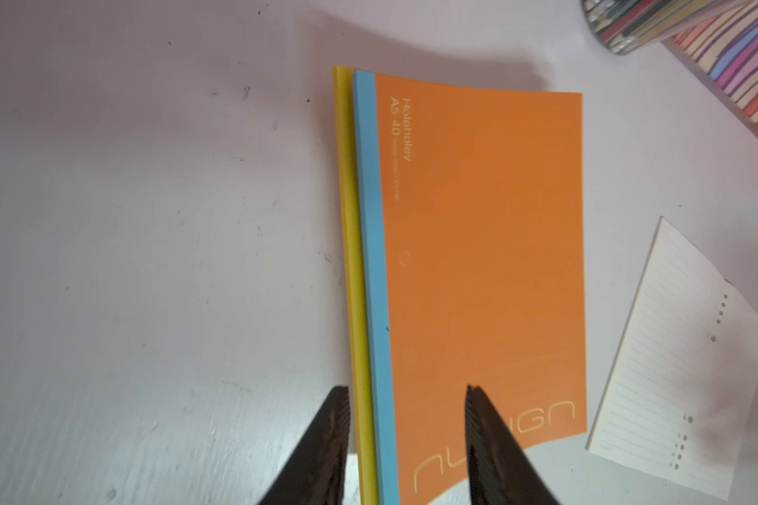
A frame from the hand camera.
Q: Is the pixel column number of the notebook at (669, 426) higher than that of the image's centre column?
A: yes
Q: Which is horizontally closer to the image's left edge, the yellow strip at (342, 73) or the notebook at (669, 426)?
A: the yellow strip
